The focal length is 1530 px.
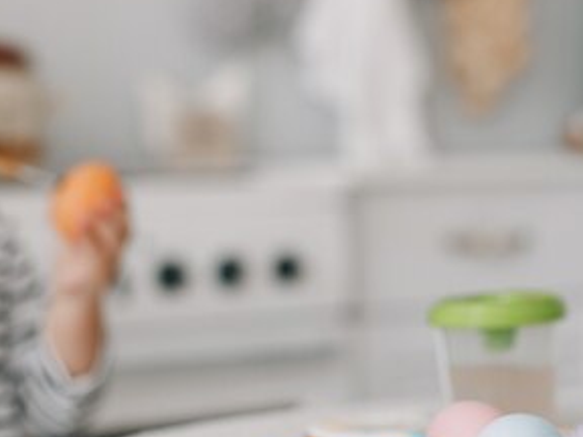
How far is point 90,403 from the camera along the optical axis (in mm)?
1313

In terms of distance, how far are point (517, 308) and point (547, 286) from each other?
58.6 inches

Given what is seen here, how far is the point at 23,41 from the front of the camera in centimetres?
242

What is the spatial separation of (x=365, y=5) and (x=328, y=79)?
14 centimetres

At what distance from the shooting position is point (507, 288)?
229 cm

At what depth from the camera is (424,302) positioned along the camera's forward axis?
221cm

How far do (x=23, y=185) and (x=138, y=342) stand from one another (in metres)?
0.30

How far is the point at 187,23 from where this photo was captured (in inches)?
101

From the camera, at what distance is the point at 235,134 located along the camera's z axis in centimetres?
245

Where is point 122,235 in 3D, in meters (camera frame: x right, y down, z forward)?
(-0.14, 0.01, 1.25)

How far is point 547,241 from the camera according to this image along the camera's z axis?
7.54 ft

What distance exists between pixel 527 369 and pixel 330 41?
1730 mm

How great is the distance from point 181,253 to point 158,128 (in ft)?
1.46

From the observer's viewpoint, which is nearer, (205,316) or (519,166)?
(205,316)

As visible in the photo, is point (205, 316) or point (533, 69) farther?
point (533, 69)

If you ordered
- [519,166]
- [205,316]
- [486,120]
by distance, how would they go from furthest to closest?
1. [486,120]
2. [519,166]
3. [205,316]

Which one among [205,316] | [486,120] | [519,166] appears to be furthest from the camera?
[486,120]

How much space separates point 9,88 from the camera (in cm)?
215

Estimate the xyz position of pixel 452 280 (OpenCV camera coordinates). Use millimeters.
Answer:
(235, 90, 2231)

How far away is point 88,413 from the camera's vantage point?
52.2 inches

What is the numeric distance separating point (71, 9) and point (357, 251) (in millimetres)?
659

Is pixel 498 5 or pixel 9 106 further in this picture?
pixel 498 5

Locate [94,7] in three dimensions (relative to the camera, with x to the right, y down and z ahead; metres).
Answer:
(-0.32, -0.34, 2.48)
